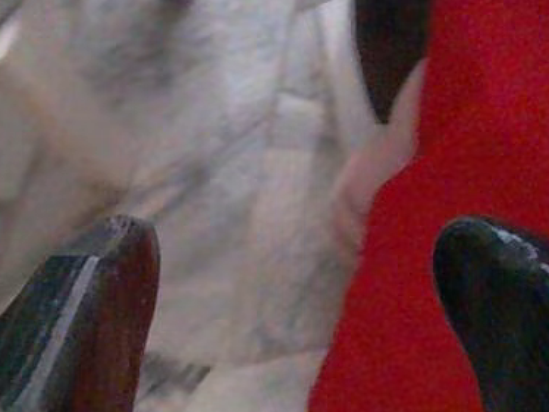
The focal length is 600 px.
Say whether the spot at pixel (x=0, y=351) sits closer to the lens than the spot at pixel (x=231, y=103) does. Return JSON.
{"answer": true}

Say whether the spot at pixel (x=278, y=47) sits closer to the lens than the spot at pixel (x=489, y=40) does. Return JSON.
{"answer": false}

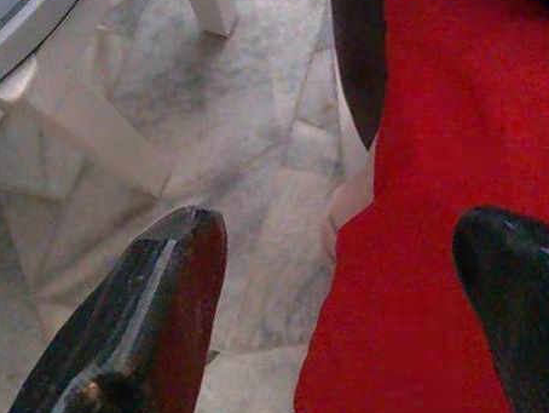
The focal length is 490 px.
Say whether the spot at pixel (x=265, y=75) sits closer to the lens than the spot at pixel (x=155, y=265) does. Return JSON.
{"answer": false}

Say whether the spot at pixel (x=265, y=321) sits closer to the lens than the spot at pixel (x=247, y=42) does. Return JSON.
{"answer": true}

